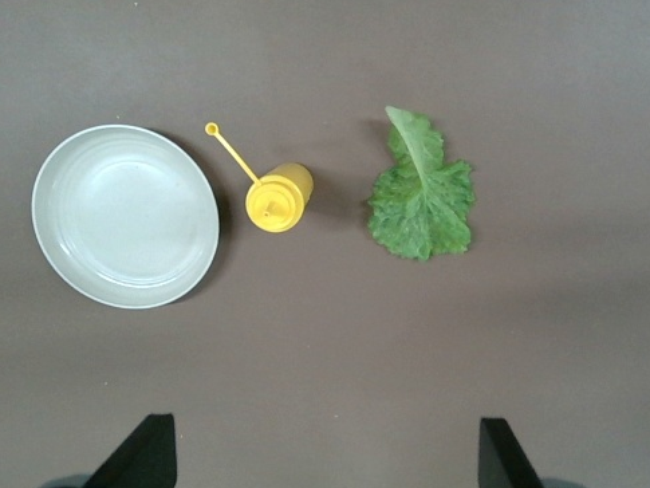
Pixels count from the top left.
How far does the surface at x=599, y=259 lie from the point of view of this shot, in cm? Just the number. 55.8
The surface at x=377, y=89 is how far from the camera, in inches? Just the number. 21.1
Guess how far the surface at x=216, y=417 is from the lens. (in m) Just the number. 0.642
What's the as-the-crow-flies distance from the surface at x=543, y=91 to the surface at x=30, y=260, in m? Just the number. 0.595
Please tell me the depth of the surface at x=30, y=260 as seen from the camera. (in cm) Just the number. 61.2
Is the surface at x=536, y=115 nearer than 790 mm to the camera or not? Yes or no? yes
